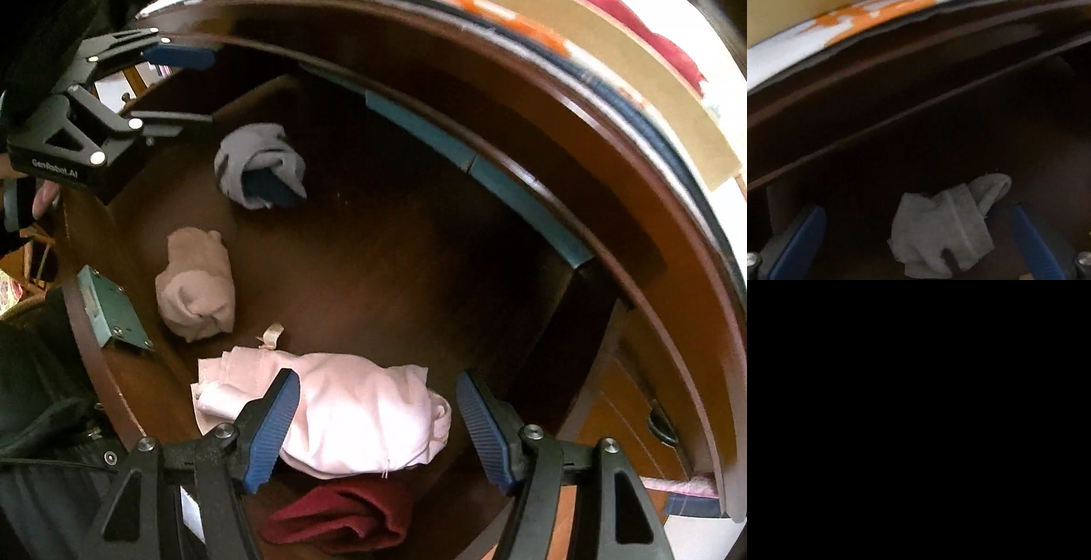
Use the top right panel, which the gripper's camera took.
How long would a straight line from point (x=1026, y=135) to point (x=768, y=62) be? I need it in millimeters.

~227 mm

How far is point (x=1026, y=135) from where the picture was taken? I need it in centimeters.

~23.9 cm

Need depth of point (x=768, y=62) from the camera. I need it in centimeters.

~8.5 cm

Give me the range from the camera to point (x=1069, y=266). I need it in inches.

~2.6 in

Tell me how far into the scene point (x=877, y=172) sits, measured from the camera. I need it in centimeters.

~22.6 cm

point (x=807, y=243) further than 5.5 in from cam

nope

